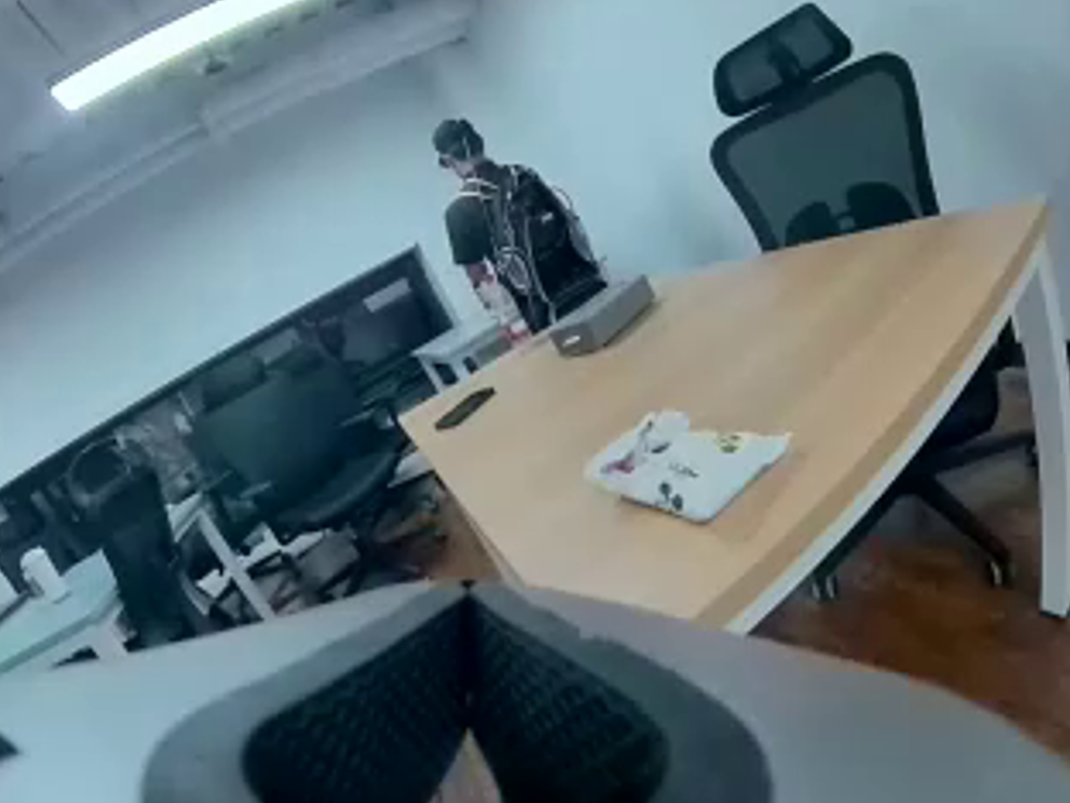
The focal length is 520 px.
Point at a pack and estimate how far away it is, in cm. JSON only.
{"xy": [684, 464], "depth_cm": 39.7}
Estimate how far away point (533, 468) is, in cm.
65.0
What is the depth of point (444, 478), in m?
0.789
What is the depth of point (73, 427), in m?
2.964
